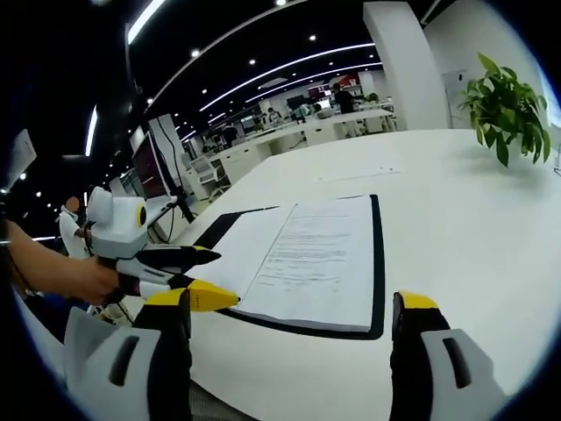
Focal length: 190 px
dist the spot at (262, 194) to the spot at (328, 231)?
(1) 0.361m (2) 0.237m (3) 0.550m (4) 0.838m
(1)
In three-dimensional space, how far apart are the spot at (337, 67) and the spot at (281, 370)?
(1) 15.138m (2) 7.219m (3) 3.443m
(2)
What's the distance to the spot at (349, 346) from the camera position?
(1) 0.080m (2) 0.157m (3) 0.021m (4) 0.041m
(2)
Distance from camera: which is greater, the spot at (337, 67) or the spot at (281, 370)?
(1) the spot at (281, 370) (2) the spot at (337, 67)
(2)
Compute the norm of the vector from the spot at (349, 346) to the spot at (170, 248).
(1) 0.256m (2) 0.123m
(1)
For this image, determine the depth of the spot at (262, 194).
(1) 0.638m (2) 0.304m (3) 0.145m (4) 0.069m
(1)
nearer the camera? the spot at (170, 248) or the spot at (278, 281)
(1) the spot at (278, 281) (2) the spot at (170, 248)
(2)
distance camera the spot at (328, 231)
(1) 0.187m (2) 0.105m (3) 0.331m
(3)
